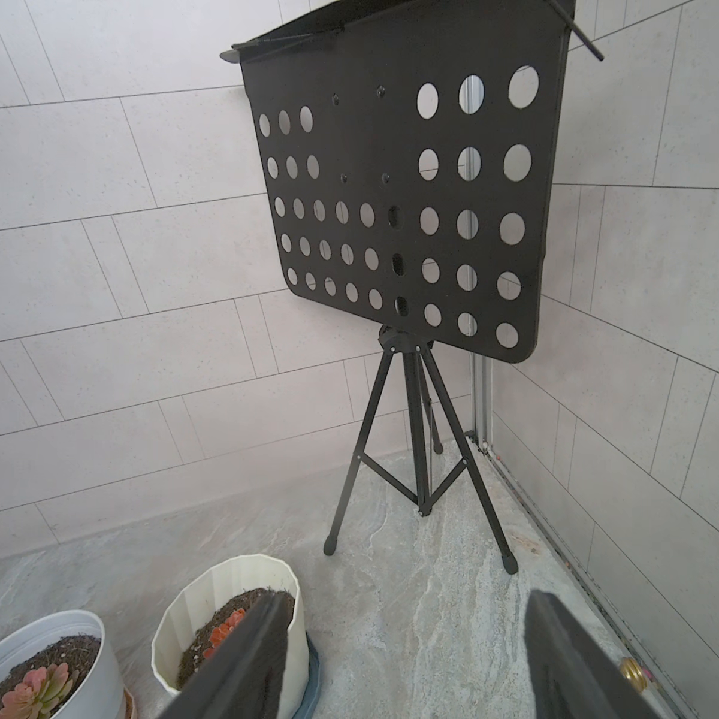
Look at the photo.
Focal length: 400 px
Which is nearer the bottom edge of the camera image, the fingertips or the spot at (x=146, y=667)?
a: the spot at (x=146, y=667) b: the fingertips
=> a: the spot at (x=146, y=667)
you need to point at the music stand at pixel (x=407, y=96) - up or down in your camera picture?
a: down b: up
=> b: up
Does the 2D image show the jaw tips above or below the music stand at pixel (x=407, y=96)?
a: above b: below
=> b: below
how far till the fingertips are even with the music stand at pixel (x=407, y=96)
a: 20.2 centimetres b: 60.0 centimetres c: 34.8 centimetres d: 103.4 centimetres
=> c: 34.8 centimetres
